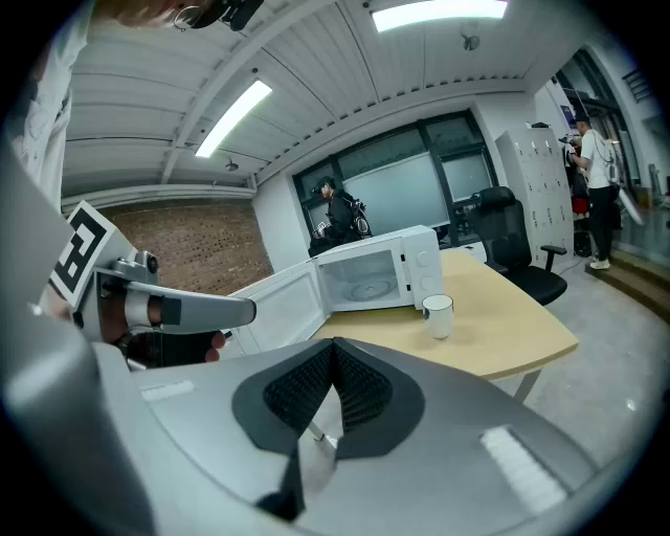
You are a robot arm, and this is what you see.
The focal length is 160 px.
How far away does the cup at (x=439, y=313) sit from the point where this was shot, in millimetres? I'd estimate 319 mm.
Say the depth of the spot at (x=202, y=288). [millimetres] Roughly 2166 mm from the viewpoint.
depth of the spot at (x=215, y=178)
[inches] 92.6 in.
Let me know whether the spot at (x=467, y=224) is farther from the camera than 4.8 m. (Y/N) N
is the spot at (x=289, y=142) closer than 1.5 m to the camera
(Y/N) N
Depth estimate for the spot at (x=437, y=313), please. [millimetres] Maybe 322 mm.
